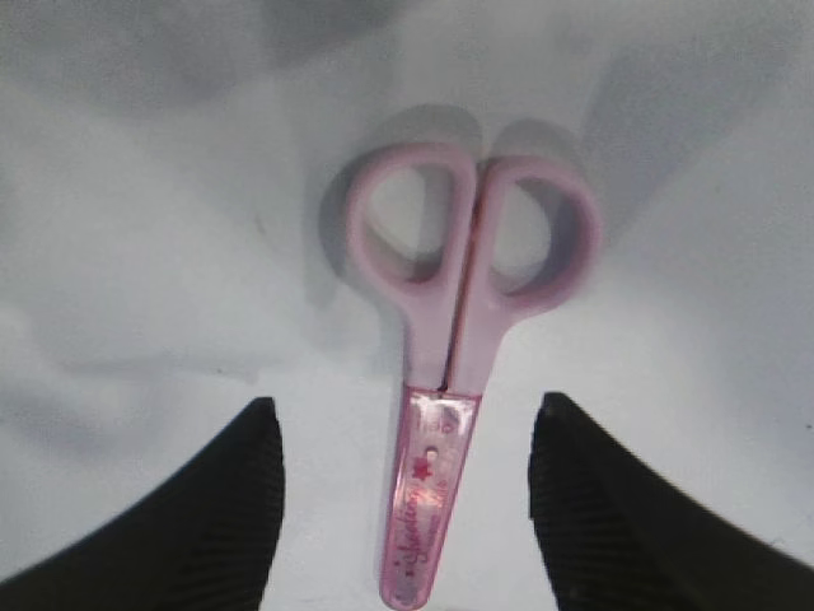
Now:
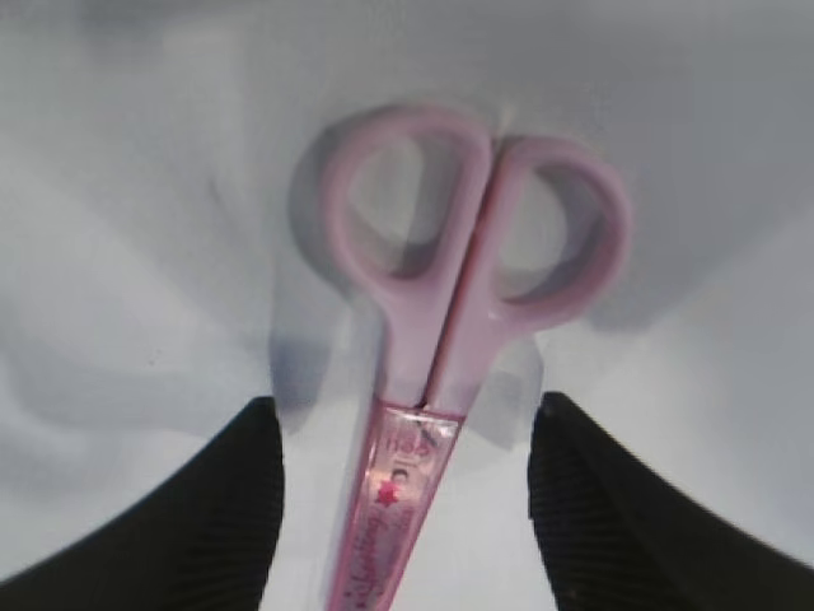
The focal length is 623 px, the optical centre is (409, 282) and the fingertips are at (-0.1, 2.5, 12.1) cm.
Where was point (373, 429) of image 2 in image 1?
[405, 412]
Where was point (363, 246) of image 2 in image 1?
[381, 258]
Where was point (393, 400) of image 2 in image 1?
[419, 386]
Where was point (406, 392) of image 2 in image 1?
[429, 378]
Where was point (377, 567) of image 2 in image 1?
[420, 536]
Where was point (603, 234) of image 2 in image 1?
[580, 231]
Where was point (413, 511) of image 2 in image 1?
[446, 483]
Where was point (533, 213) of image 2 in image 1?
[518, 219]
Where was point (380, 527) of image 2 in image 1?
[419, 499]
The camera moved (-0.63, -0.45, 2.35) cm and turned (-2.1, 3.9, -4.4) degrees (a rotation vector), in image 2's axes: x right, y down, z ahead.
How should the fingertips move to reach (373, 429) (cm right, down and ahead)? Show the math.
Same point in image 1: (405, 412)
Lens distortion: small
With the camera's turn undone = (405, 412) rotated by (2.1, -3.9, 4.4) degrees = (354, 386)
Shift in y = 386 − 429 = -43 px
Pixels from centre = 386 − 282 = 104 px
Depth = (focal length × move down − pixels from centre × move ahead) ÷ shift = (623 × (-0.45) − 104 × 2.35) ÷ (-43) = (-280.35 − 244.4) ÷ (-43) = -524.75 ÷ (-43) = 12.2 cm
Right of the camera = (x − centre x) × depth ÷ focal length = (373 − 409) × 12.2 ÷ 623 = -0.7 cm
Down from the camera = (y − centre y) × depth ÷ focal length = (429 − 282) × 12.2 ÷ 623 = 2.9 cm
From the fingertips = (right, down, depth) − fingertips = (-0.7, 2.9, 12.2) − (-0.1, 2.5, 12.1) = (-0.6, 0.4, 0.1) cm
If I closed now, would that point be between the fingertips? yes
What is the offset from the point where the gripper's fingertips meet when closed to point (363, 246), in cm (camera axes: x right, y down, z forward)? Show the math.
Same point in image 1: (381, 258)
Lens distortion: small
With the camera's turn undone = (381, 258) rotated by (2.1, -3.9, 4.4) degrees = (341, 231)
Shift in x = 341 − 363 = -22 px
Pixels from centre = 341 − 409 = -68 px
Depth = (focal length × move right − pixels from centre × move ahead) ÷ shift = (623 × (-0.63) − (-68) × 2.35) ÷ (-22) = (-392.49 − (-159.8)) ÷ (-22) = -232.69 ÷ (-22) = 10.6 cm
Right of the camera = (x − centre x) × depth ÷ focal length = (363 − 409) × 10.6 ÷ 623 = -0.8 cm
Down from the camera = (y − centre y) × depth ÷ focal length = (246 − 282) × 10.6 ÷ 623 = -0.6 cm
From the fingertips = (right, down, depth) − fingertips = (-0.8, -0.6, 10.6) − (-0.1, 2.5, 12.1) = (-0.7, -3.1, -1.5) cm
If I closed now, would that point be between the fingertips? no
